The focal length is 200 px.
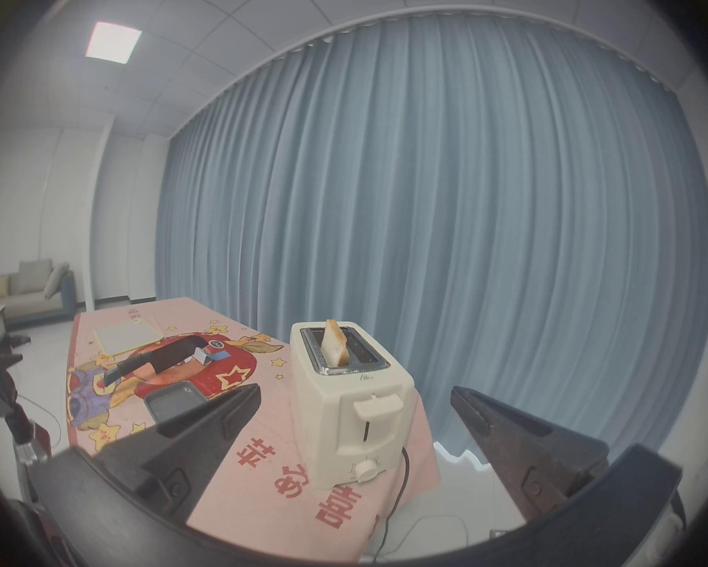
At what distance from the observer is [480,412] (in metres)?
0.07

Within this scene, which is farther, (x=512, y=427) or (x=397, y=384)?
(x=397, y=384)

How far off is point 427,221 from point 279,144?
1.09m

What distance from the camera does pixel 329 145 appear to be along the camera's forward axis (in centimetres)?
101.4

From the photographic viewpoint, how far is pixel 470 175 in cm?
77.3

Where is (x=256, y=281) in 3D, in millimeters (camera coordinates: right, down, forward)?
(-677, -13, 1333)

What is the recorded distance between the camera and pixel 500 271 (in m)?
0.77

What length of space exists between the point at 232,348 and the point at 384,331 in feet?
2.30

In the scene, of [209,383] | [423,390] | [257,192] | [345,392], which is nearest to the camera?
[345,392]

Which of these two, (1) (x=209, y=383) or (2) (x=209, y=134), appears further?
(2) (x=209, y=134)

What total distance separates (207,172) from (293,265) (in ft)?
5.21

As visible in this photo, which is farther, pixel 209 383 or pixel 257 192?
pixel 257 192

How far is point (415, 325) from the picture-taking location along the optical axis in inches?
36.06

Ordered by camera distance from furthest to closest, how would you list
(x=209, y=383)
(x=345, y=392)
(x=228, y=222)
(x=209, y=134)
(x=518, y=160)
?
(x=209, y=134)
(x=228, y=222)
(x=518, y=160)
(x=209, y=383)
(x=345, y=392)

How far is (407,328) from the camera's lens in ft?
3.13

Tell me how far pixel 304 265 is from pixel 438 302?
0.79 metres

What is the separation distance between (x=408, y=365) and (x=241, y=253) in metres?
1.36

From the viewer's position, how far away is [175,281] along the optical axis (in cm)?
217.6

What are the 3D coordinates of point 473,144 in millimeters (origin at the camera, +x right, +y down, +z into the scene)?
(543, -640, 736)

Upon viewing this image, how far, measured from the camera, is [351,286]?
1.04m

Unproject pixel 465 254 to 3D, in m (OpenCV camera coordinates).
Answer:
(0.499, -0.130, 0.838)

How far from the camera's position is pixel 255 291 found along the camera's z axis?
4.406 feet

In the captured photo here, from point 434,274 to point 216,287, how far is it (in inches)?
69.36
